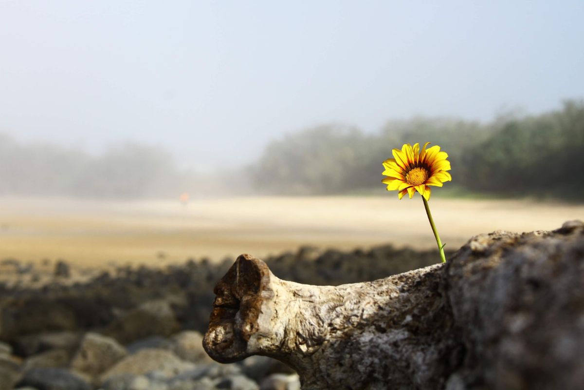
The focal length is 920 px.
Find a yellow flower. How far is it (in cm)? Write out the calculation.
Pixel: (416, 170)
Edge pixels: (382, 181), (449, 163)
Size in the image = sqrt((449 - 382)**2 + (181 - 163)**2) = 69 px
Actual size ~ 7.4 cm
Distance from the camera = focal length * actual size / size in the image = 920 * 7.4 / 69 = 98.7 cm
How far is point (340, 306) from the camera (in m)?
0.908
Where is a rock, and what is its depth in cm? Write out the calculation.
Pixel: (149, 364)
Edge pixels: (102, 375), (193, 364)
Size in the image = sqrt((193 - 102)**2 + (375 - 364)**2) = 92 px
Actual size ~ 23.4 cm
Distance from the camera = focal length * actual size / size in the image = 920 * 23.4 / 92 = 234.0 cm
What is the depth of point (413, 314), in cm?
87.2
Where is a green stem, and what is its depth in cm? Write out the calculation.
Pixel: (434, 230)
Edge pixels: (423, 196), (445, 262)
Size in the image = sqrt((445 - 423)**2 + (262 - 196)**2) = 70 px
Actual size ~ 7.5 cm
Distance from the camera = focal length * actual size / size in the image = 920 * 7.5 / 70 = 98.6 cm
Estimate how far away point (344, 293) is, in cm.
92.3
